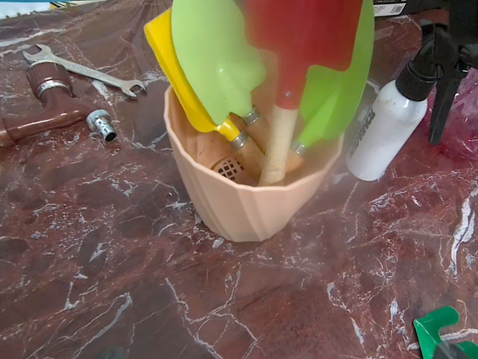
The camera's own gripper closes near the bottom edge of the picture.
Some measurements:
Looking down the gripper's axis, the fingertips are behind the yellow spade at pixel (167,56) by 17 centimeters.
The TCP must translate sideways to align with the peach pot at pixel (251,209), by 2 centimeters left.
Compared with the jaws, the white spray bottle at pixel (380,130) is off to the right.
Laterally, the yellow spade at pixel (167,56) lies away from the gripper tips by 8 centimeters left.
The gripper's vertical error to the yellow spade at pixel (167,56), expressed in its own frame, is 6 centimeters up.
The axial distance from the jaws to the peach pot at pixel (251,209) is 14 centimeters.
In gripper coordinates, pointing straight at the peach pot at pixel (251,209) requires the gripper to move down.
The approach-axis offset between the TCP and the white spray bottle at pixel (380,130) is 25 centimeters.
